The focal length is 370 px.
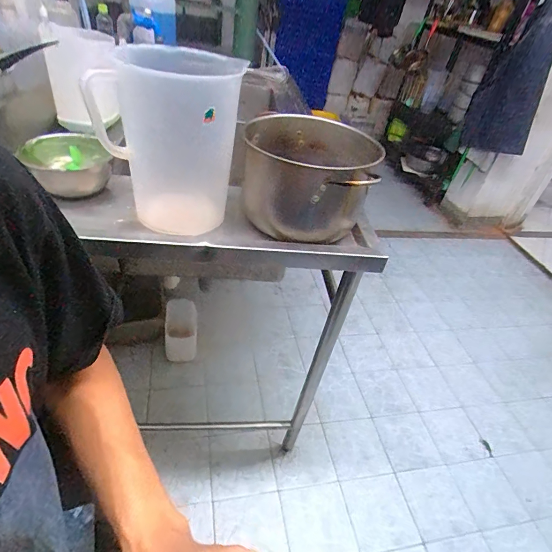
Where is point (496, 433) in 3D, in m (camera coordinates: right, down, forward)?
(0.811, 0.578, 1.349)

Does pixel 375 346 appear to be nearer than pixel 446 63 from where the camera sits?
Yes

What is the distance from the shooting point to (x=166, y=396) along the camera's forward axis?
4.388 ft

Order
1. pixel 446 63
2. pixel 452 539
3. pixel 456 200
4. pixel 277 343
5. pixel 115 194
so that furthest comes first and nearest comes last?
1. pixel 456 200
2. pixel 446 63
3. pixel 277 343
4. pixel 452 539
5. pixel 115 194

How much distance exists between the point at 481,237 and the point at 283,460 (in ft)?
6.733

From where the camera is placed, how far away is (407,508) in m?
1.139

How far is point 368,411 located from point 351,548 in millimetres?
444

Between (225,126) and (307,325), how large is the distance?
3.892 ft

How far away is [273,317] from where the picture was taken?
172.2cm

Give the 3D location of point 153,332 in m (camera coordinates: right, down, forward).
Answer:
(-0.462, 0.216, 1.388)

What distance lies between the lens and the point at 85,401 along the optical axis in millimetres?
366

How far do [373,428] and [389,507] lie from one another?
248 mm

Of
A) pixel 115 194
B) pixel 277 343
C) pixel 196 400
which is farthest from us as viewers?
pixel 277 343

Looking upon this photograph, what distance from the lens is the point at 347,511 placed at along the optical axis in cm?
110.0

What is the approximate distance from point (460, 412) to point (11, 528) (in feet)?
4.955

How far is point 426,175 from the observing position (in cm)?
261.1

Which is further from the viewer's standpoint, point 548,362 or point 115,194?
point 548,362

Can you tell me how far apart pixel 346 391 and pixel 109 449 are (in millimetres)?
1182

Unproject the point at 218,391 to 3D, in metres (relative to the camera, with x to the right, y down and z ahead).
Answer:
(-0.220, 0.438, 1.395)

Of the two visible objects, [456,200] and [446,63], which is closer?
[446,63]

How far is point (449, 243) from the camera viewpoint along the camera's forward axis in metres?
2.267

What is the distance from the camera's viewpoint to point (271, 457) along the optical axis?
3.928 ft

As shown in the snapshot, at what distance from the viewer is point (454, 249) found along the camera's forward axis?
2219 millimetres
